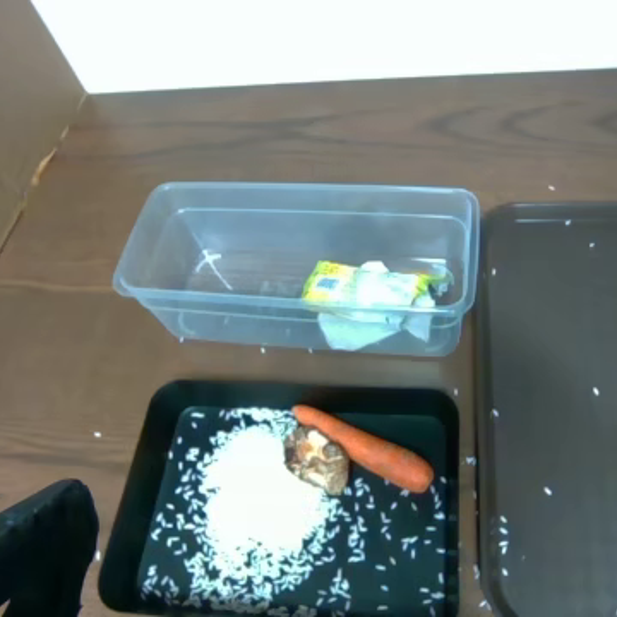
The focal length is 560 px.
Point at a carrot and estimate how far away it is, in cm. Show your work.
Location: (374, 453)
Edges: (295, 414), (431, 482)
Size in pixels = √((431 - 295)² + (482 - 414)²) = 152 px
True size ≈ 13.1 cm
Depth = focal length × true size / size in pixels = 560 × 13.1 / 152 = 48.3 cm
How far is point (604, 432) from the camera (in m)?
0.47
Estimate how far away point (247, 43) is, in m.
0.74
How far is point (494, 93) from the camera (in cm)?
71.2
